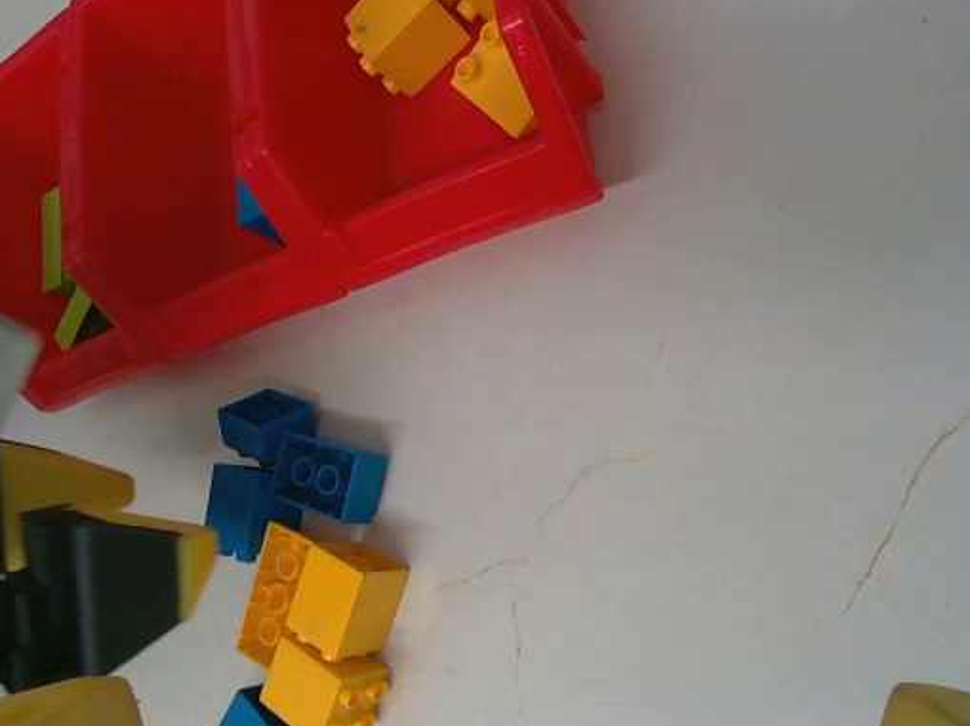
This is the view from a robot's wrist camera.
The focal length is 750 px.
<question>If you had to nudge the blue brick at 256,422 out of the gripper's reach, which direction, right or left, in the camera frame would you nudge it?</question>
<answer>left</answer>
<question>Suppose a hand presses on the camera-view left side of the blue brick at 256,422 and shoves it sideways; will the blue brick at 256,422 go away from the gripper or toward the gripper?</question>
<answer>toward the gripper</answer>
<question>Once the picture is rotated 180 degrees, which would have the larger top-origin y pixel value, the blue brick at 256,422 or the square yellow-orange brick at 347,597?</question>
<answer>the blue brick</answer>
